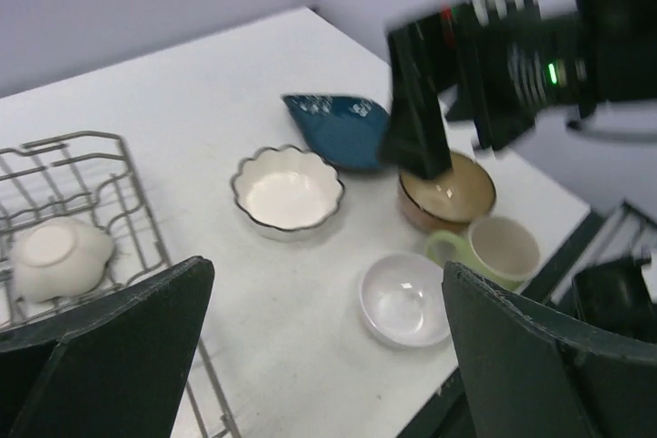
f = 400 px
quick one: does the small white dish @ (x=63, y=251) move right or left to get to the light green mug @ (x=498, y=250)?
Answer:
right
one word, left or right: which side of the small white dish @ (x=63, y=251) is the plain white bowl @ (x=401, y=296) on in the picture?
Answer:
right
